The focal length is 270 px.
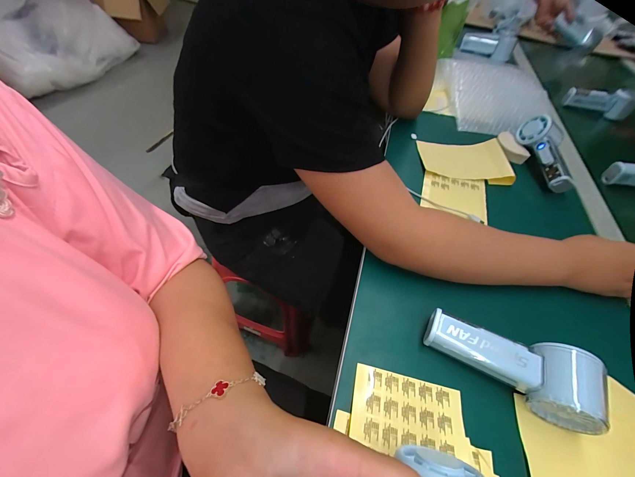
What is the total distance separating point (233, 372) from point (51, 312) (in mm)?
110

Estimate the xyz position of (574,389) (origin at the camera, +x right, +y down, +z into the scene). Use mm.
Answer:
(220, 129, 230)

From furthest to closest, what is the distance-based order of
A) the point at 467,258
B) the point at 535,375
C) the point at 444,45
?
the point at 444,45, the point at 467,258, the point at 535,375

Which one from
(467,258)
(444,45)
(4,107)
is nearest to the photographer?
(4,107)

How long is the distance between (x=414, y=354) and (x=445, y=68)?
0.705 meters

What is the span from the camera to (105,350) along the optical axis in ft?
0.572

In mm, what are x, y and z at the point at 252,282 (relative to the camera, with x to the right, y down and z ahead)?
(-142, 97, 588)

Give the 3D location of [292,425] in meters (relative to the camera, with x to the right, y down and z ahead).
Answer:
(-0.014, 0.107, 0.154)

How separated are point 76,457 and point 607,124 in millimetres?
1163

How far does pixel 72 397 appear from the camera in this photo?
0.524 feet

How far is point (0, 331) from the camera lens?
139 millimetres

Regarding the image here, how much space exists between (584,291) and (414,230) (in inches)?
10.00

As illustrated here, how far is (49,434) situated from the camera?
0.151 meters

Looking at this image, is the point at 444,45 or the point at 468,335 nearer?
the point at 468,335

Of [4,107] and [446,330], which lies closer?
[4,107]

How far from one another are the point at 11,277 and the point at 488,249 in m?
0.410

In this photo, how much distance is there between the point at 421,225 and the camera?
306 mm

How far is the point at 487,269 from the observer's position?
0.325 m

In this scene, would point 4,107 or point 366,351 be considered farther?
point 366,351

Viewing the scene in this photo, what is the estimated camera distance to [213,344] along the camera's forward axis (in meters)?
0.195

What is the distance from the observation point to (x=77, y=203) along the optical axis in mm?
189

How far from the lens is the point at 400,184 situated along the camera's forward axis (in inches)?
12.19

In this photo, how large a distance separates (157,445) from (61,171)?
0.897 feet
